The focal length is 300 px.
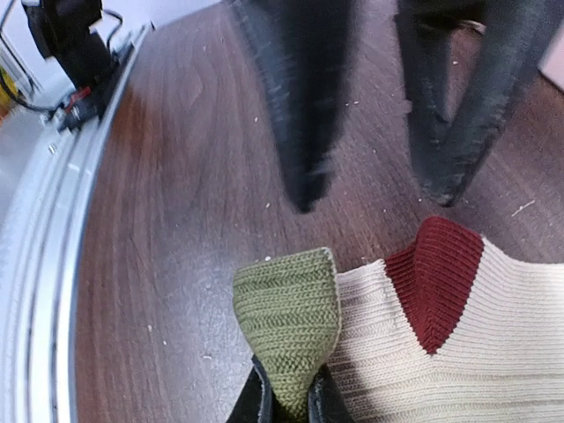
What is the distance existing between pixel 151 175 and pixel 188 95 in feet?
0.28

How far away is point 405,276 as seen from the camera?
0.10m

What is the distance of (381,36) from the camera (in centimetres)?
21.7

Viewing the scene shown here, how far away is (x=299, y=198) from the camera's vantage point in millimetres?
63

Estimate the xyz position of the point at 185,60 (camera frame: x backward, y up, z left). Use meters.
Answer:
(-0.275, 0.157, 0.106)

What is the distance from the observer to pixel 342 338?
0.10m

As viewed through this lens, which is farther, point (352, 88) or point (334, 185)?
point (352, 88)

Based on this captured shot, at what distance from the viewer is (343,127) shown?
164 mm

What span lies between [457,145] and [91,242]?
7.73 inches

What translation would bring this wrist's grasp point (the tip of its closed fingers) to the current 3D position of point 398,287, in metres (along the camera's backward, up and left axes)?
(-0.012, 0.025, -0.040)

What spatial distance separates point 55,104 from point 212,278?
0.42 m

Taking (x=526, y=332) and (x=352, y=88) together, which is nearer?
(x=526, y=332)

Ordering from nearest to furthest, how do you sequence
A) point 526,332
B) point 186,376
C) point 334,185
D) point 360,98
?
point 526,332
point 186,376
point 334,185
point 360,98

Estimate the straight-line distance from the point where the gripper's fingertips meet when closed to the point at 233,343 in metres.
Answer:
0.03

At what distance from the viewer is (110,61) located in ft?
0.99

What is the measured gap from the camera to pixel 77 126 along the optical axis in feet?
0.85

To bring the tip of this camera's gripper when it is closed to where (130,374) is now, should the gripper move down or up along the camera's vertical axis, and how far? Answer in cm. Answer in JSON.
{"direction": "down", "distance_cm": 2.1}

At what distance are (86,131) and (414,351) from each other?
12.58 inches

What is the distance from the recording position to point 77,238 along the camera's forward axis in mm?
166

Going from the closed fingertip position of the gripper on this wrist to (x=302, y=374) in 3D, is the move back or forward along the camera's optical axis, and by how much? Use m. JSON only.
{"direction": "back", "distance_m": 0.021}

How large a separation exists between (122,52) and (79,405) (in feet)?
1.44

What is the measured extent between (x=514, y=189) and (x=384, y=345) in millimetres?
99

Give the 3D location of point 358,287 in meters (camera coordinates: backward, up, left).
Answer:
(-0.108, -0.030, -0.027)

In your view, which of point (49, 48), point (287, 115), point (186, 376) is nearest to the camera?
point (287, 115)

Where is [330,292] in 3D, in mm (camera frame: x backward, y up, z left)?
(-84, -24, -13)

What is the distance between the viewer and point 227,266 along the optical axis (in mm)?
131

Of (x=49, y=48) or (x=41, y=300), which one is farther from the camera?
(x=49, y=48)
